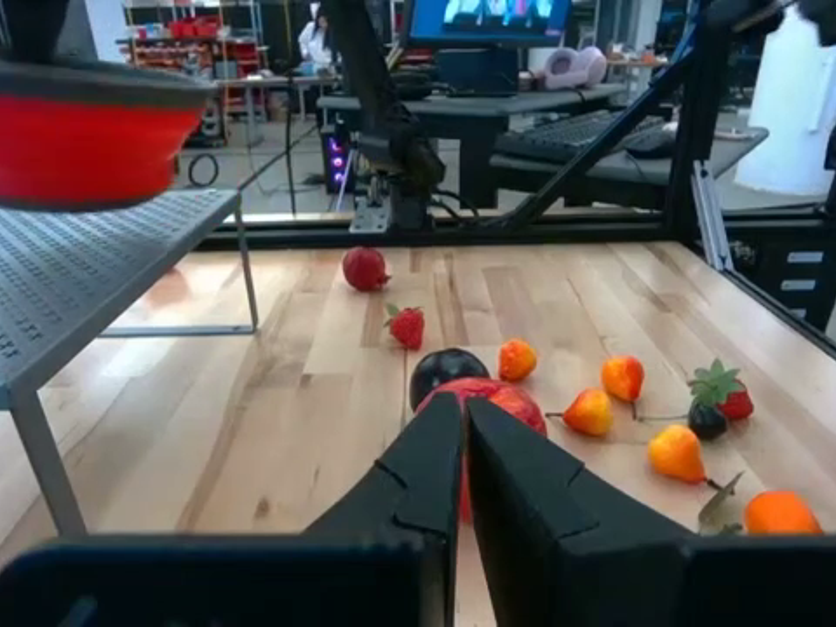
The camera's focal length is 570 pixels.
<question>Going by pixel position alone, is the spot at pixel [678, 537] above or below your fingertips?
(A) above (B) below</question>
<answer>(B) below</answer>
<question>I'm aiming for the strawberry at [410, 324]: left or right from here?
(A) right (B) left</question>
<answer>(B) left</answer>
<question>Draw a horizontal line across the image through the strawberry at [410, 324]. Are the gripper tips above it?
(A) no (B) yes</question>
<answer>(A) no</answer>
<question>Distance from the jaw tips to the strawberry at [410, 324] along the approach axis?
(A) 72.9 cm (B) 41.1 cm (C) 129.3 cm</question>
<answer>(B) 41.1 cm</answer>
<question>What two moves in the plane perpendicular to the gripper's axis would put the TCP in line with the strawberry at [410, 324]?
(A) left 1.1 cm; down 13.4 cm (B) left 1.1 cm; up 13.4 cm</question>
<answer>(A) left 1.1 cm; down 13.4 cm</answer>
